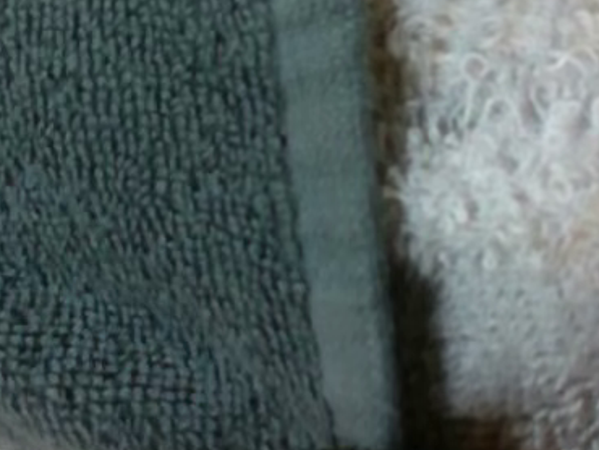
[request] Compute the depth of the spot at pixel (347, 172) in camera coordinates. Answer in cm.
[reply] Maybe 11.7 centimetres.
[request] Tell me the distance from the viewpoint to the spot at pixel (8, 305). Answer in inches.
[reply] Maybe 5.8 inches.
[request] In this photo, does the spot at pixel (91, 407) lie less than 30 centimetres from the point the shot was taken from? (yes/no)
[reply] yes
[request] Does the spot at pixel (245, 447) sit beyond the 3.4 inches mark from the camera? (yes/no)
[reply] yes
